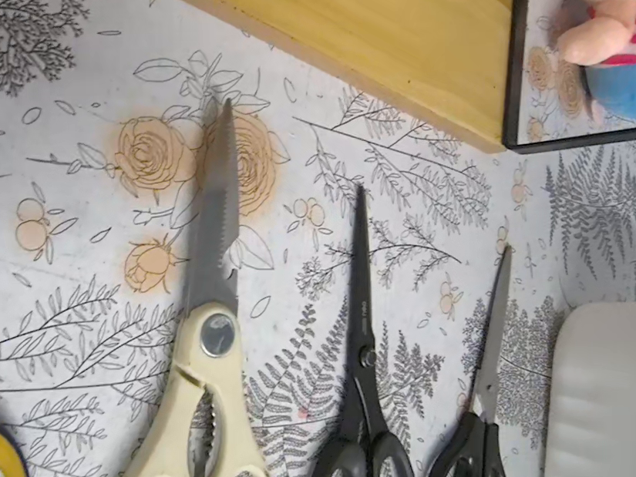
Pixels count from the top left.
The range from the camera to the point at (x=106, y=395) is 17.3 cm.
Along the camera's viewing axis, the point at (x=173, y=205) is 19.1 cm out.
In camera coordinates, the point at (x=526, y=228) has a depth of 37.6 cm.
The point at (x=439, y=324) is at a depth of 31.1 cm.
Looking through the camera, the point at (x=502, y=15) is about 33.3 cm away.
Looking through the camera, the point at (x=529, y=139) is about 37.8 cm away.
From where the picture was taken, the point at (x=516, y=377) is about 36.6 cm away.
